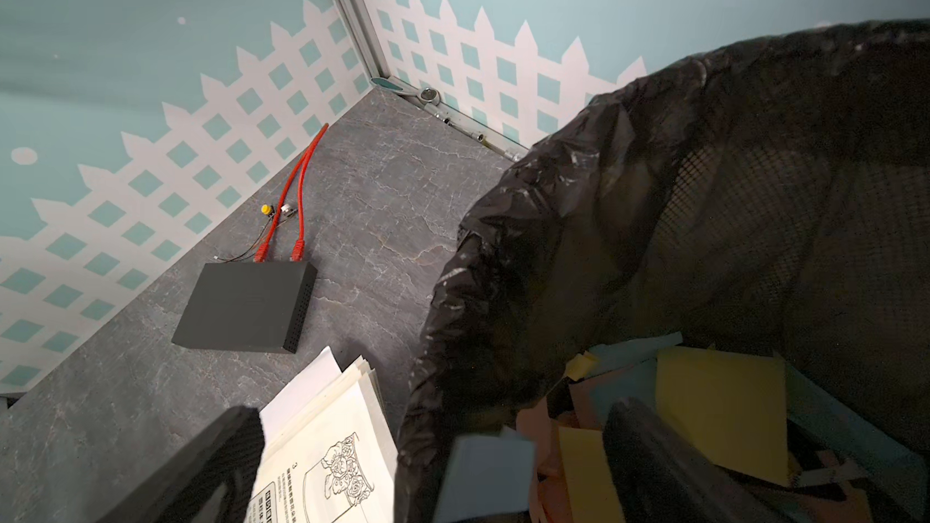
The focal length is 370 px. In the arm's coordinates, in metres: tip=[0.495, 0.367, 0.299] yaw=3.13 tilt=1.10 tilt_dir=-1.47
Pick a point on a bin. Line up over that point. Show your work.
Bin: pixel (531, 245)
Where the gripper would land: (435, 435)
Offset right in the picture: about 0.031 m
Offset up in the picture: about 0.052 m
Picture right, in the arm's axes = (cos(yaw), sin(yaw)) = (cos(3.13), sin(3.13)) = (-1.000, 0.012)
Picture up, in the arm's axes = (-sin(yaw), cos(yaw)) = (-0.012, -1.000)
Move = offset right * picture right + offset up * picture up = 0.031 * (-1.000, 0.012) + 0.052 * (-0.012, -1.000) = (-0.032, -0.052) m
Goal = tip + move = (0.495, 0.367) + (-0.032, -0.052) = (0.463, 0.315) m
Distance to move = sqrt((-0.032)^2 + (-0.052)^2) = 0.061 m
Lined up already (within 0.02 m)? 0.061 >= 0.02, so no
